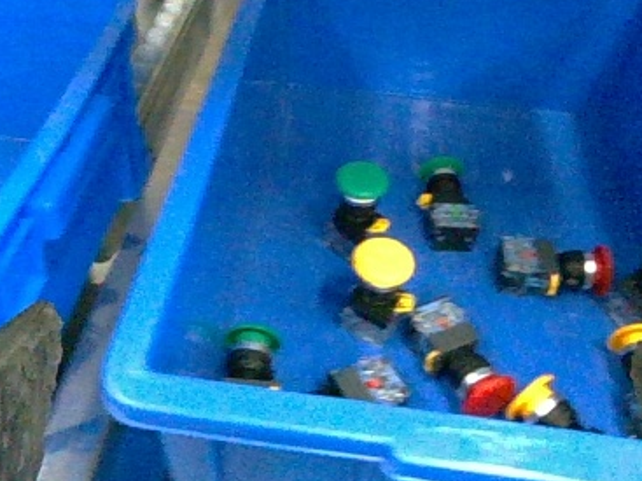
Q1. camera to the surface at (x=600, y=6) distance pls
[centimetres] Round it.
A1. About 62 centimetres.

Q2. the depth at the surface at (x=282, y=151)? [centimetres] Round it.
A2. Around 63 centimetres.

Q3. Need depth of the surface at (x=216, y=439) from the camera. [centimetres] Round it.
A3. Approximately 30 centimetres.

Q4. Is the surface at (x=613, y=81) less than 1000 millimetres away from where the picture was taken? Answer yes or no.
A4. yes

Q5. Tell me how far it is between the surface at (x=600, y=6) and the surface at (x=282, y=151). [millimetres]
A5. approx 315 millimetres

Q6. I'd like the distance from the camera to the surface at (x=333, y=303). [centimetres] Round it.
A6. The depth is 51 centimetres.

